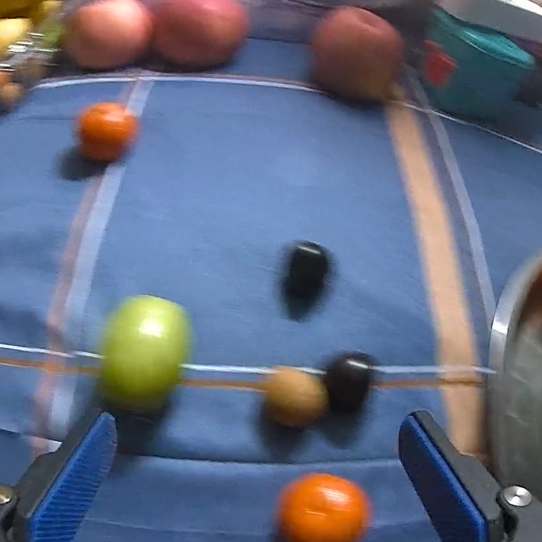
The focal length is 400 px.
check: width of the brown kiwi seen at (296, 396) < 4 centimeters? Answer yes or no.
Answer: Yes
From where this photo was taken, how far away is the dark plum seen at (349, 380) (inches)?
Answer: 6.6 inches
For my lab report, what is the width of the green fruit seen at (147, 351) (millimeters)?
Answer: 36 millimeters
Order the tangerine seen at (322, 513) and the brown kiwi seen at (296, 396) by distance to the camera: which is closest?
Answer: The tangerine
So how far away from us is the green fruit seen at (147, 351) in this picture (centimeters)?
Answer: 15.3 centimeters
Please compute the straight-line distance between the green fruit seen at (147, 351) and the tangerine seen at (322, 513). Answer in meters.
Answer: 0.094 meters
